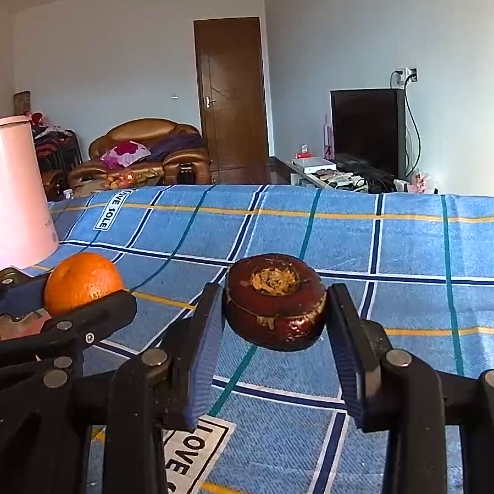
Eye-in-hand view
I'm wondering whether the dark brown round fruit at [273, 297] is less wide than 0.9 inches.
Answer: no
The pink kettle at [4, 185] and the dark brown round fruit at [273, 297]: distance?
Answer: ~0.445 metres
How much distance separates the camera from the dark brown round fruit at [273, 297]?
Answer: ~0.108 metres
